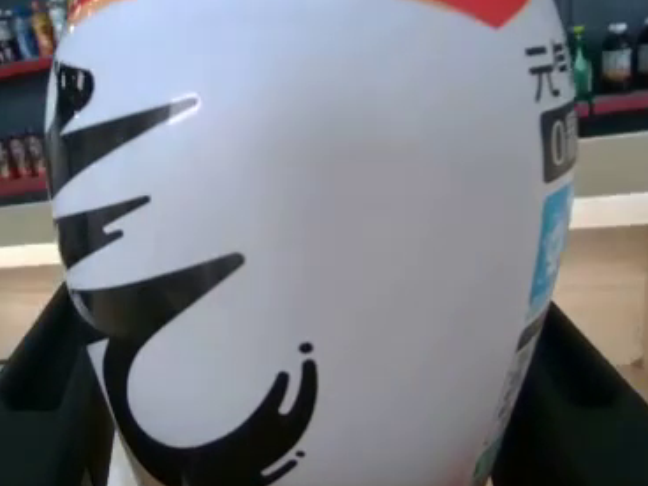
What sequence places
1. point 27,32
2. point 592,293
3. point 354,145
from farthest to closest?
point 27,32, point 592,293, point 354,145

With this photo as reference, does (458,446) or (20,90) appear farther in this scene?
(20,90)

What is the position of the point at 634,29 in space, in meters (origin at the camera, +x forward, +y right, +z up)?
(1.486, 0.734, 0.511)

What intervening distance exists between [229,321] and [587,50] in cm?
164.2

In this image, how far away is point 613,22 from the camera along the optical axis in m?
1.49

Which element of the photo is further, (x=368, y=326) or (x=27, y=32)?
(x=27, y=32)

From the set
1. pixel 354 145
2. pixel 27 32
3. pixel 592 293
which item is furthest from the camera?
pixel 27 32

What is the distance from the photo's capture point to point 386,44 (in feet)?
0.19

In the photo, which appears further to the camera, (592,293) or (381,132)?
(592,293)

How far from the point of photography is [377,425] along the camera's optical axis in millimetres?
70

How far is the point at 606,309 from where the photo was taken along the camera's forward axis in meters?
0.44

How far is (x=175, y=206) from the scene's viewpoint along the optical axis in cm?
6.0

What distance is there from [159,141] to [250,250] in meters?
0.01

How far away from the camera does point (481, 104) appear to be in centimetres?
6.3

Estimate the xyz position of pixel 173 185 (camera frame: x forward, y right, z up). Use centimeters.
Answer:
(6.0, -1.6, 0.6)

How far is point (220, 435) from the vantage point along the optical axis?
0.07m

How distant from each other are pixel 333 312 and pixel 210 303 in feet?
0.04

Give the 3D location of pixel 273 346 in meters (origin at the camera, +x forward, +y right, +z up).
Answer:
(0.065, -0.006, -0.012)

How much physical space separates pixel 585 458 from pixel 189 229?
0.182 ft

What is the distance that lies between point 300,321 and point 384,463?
0.075ft

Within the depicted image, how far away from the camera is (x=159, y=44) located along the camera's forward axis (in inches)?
2.34

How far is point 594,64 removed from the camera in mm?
1471
